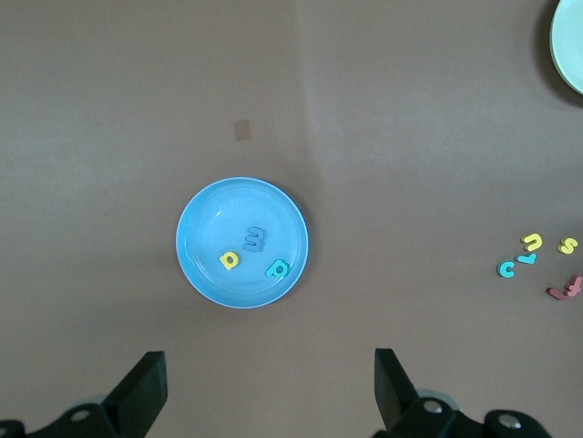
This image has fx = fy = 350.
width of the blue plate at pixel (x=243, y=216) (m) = 0.198
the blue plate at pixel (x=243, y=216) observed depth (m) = 0.539
